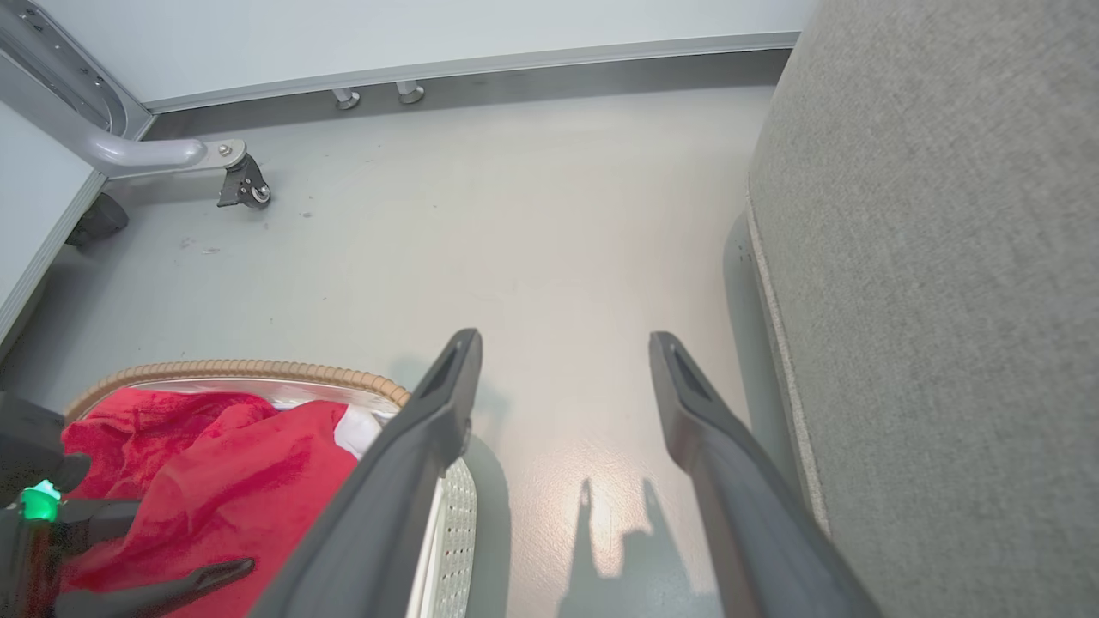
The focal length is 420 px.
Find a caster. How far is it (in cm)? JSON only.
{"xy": [245, 184], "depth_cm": 51.5}
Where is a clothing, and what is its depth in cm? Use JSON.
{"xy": [215, 463], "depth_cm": 23.5}
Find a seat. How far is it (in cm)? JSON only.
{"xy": [944, 257], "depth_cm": 13.7}
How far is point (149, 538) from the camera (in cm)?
21.6
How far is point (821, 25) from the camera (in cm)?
21.9
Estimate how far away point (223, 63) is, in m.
0.524
